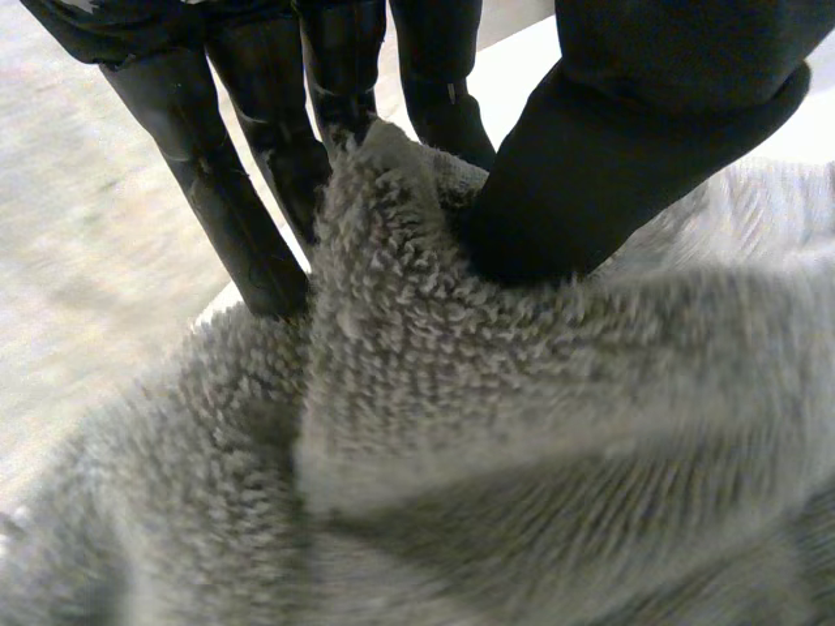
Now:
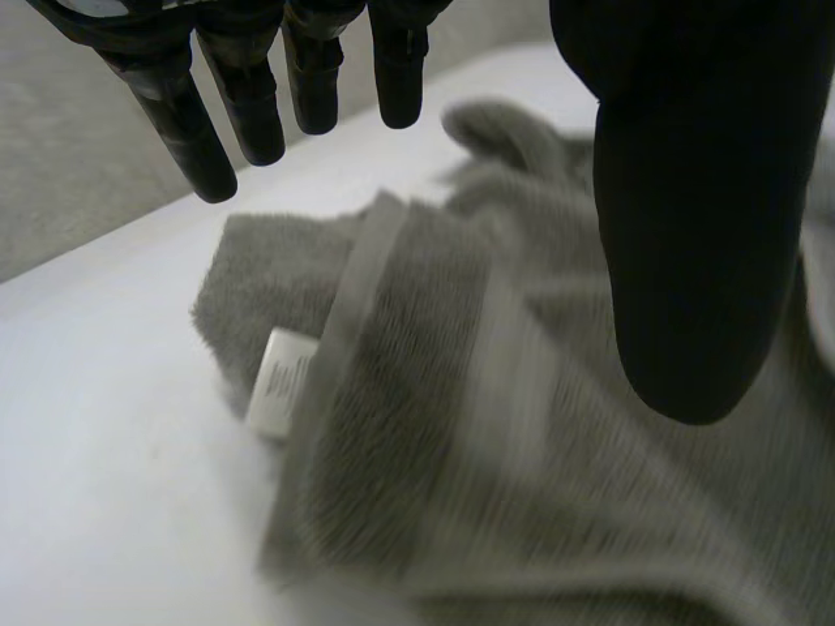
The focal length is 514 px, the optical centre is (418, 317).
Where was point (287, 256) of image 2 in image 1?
[317, 562]
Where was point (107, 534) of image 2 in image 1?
out of view
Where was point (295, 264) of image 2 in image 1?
[341, 577]
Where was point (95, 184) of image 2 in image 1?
[31, 405]
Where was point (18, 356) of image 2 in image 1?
out of view
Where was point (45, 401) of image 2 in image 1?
out of view
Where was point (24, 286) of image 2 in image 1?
out of view
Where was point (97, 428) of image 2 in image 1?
out of view
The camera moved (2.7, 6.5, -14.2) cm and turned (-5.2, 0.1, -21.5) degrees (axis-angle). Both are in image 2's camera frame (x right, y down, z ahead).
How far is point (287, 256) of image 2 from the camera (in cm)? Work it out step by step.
In image 1: (317, 562)
Lens distortion: small
With the camera's turn undone = (317, 562) rotated by (5.2, -0.1, 21.5) degrees = (248, 457)
Disparity in y = 457 - 256 = 201 px
Pixels from centre = 457 - 317 = 140 px
Depth = (focal length * move down - pixels from centre * move ahead) / disparity = (514 * 6.5 - 140 * (-14.2)) / 201 = (3341 - (-1988)) / 201 = 5329 / 201 = 26.5 cm
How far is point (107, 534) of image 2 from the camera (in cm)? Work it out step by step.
In image 1: out of view, so can't triangulate
Depth by eye ~ 23.0 cm
